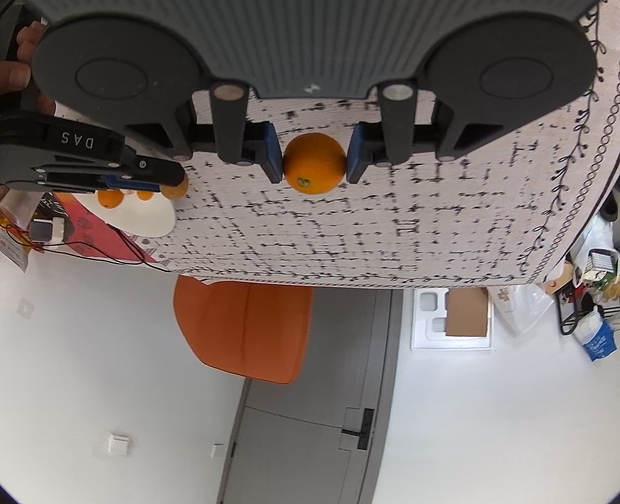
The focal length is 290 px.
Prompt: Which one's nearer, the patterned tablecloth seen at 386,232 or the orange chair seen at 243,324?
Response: The patterned tablecloth.

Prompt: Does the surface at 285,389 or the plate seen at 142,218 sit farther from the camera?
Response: The surface at 285,389.

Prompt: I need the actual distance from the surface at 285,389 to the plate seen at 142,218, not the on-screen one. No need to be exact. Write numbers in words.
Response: One hundred forty-eight centimetres.

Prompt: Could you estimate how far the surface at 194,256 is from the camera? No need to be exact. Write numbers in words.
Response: Forty-seven centimetres.

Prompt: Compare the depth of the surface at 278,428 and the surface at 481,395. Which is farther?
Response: The surface at 278,428.

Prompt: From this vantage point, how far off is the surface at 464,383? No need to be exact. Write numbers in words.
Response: One hundred twenty-five centimetres.

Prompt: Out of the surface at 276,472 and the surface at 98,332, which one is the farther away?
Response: The surface at 276,472.

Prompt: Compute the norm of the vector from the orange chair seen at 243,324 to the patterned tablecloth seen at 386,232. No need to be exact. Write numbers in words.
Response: Sixty-one centimetres.

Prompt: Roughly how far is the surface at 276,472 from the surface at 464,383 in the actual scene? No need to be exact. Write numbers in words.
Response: One hundred sixteen centimetres.

